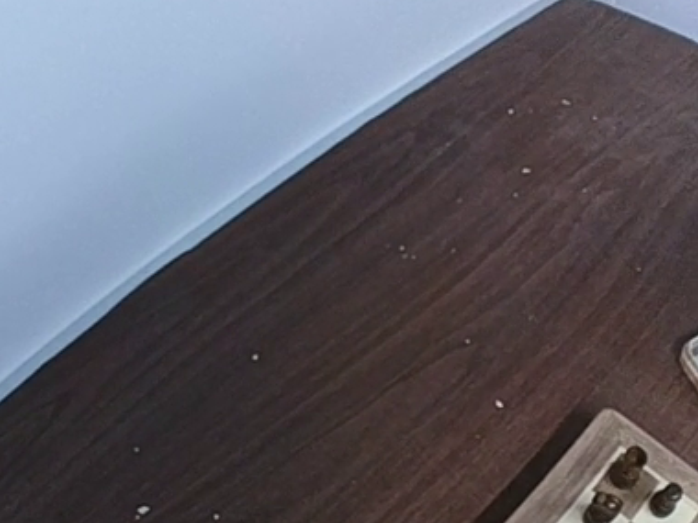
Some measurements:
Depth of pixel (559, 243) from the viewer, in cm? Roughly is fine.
47 centimeters
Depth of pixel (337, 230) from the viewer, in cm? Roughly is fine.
52 centimeters
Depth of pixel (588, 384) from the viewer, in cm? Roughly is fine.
39 centimeters
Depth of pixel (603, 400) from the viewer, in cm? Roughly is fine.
38 centimeters
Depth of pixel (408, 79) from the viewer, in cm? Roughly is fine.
65 centimeters
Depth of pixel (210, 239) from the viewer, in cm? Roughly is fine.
54 centimeters
